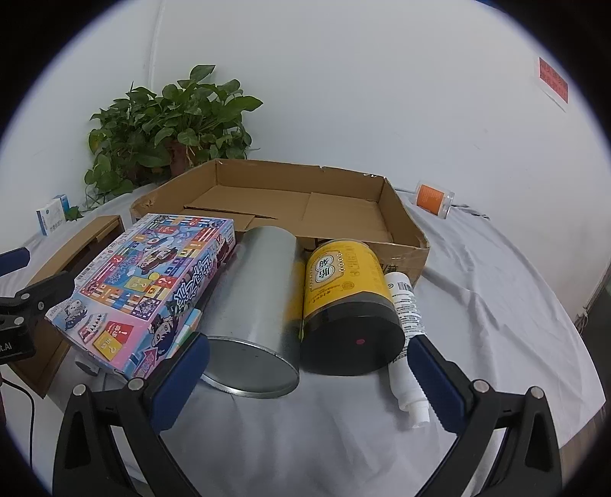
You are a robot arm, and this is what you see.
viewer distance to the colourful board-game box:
14.6 cm.
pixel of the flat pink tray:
Flat pink tray not found.
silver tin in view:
Yes.
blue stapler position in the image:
No blue stapler visible.
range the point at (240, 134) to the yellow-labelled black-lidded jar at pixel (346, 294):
57.8 cm.
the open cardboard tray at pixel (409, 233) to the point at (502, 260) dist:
31.2 cm.
